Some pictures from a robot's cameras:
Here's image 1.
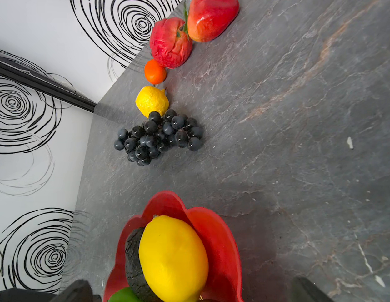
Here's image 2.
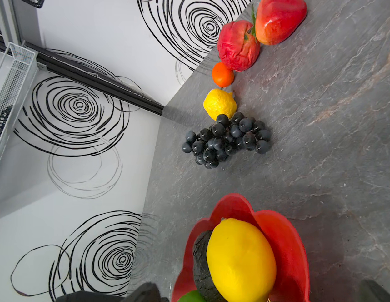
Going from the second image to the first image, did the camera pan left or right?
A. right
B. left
A
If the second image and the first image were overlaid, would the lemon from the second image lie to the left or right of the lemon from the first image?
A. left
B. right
B
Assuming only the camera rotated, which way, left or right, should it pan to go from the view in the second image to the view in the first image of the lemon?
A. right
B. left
A
